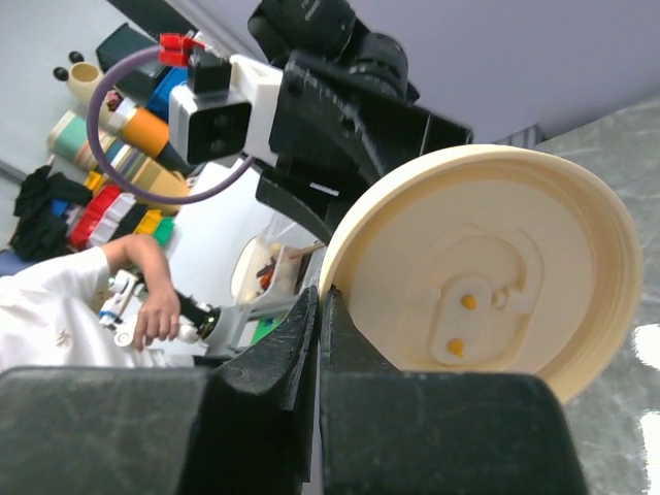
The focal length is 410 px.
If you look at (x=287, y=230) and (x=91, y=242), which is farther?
(x=91, y=242)

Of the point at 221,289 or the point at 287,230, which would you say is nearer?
the point at 287,230

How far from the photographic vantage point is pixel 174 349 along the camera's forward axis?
3.760 feet

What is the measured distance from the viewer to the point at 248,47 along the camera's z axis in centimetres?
72.8

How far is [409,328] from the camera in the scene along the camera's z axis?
0.161m

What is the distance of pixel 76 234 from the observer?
200.2cm

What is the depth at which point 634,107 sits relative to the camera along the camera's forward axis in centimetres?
57.6

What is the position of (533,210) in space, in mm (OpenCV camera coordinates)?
(70, -12, 143)

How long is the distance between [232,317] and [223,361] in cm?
11.9

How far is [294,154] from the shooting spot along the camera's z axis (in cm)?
24.1

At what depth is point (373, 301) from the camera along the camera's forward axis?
15.2 cm

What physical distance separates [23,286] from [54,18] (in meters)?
2.109

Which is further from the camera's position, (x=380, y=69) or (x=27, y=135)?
(x=27, y=135)

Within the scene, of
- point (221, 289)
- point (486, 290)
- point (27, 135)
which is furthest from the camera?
point (27, 135)

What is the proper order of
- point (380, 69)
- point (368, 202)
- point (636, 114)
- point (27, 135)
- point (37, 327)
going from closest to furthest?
1. point (368, 202)
2. point (380, 69)
3. point (636, 114)
4. point (37, 327)
5. point (27, 135)

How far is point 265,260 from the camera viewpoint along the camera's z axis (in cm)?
144.5

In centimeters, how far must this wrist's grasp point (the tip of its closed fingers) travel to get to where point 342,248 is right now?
2.7

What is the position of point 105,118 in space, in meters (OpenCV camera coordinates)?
(-1.332, -0.731, 2.310)

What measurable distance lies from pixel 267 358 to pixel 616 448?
0.445 metres

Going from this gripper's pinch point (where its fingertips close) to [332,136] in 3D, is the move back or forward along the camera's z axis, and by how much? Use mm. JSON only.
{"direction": "forward", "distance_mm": 54}

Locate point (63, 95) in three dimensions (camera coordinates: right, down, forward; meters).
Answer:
(-1.532, -0.838, 2.243)

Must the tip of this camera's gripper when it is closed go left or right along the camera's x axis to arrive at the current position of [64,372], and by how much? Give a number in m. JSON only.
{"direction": "left", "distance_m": 0.018}

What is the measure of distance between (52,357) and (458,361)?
0.939 m

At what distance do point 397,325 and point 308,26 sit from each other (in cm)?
19.8

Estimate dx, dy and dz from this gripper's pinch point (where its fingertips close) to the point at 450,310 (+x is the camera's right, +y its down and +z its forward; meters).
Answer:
(0.050, 0.007, 0.011)

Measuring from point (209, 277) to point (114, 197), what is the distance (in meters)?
0.778

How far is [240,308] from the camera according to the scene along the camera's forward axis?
44.84 inches
